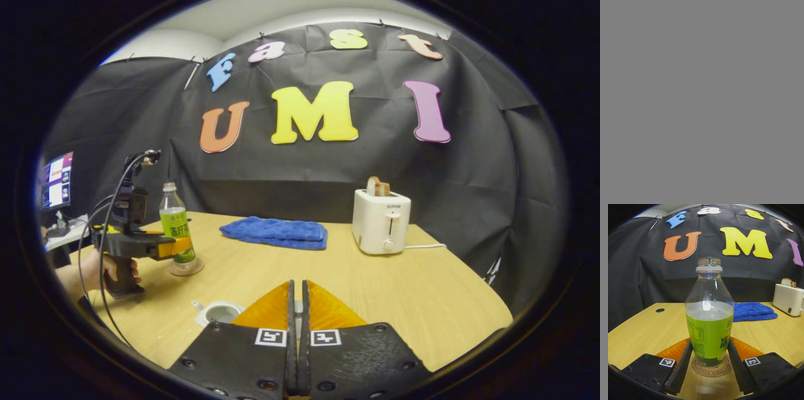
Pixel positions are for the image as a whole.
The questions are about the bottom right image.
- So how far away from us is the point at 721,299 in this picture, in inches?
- 3.6 inches.
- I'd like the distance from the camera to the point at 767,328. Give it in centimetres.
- 23.7 centimetres.
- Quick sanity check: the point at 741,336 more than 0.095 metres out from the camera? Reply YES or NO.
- YES.
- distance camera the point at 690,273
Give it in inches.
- 20.1 inches.
